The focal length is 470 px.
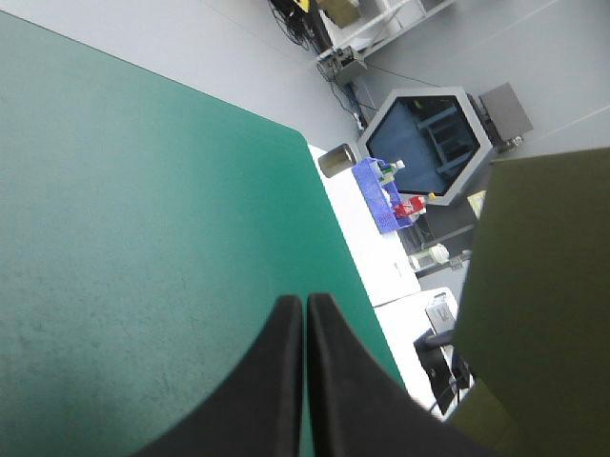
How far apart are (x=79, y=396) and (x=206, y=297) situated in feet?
0.58

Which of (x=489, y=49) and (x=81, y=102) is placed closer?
(x=81, y=102)

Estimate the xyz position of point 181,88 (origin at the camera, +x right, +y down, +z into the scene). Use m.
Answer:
(-0.165, -0.162, 0.654)

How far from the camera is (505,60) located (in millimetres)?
3411

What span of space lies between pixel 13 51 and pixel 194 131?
23.5 centimetres

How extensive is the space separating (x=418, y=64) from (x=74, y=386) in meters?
4.09

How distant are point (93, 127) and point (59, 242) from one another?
5.58 inches

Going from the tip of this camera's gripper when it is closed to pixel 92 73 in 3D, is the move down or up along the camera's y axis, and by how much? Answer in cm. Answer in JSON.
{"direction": "up", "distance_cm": 17.4}

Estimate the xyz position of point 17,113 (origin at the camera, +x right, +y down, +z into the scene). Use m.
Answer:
(-0.247, -0.080, 0.415)

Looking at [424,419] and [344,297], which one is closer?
[424,419]

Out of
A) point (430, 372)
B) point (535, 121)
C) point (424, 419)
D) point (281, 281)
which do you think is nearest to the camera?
point (424, 419)

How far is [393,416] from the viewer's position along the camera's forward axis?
0.220 feet

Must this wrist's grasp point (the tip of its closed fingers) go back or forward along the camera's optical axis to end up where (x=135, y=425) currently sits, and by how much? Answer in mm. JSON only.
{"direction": "forward", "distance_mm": 267}

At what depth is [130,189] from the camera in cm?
48.9

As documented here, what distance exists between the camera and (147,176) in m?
0.52

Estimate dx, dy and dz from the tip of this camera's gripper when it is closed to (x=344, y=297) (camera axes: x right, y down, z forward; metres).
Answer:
(0.073, 0.128, 0.691)

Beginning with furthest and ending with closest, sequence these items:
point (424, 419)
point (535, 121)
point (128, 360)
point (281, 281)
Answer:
point (535, 121)
point (281, 281)
point (128, 360)
point (424, 419)

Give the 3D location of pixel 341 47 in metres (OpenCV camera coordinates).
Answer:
(0.394, -1.537, 4.591)

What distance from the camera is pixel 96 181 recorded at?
45.7cm

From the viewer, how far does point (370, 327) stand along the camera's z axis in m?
0.85

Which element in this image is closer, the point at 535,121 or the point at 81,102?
the point at 81,102

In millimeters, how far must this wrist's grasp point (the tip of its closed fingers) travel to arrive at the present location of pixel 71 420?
308

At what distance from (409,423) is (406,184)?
11.740 ft

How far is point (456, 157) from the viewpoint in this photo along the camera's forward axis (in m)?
3.31

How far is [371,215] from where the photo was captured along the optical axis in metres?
1.93

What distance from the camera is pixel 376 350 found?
0.83 metres

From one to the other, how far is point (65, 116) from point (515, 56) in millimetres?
3530
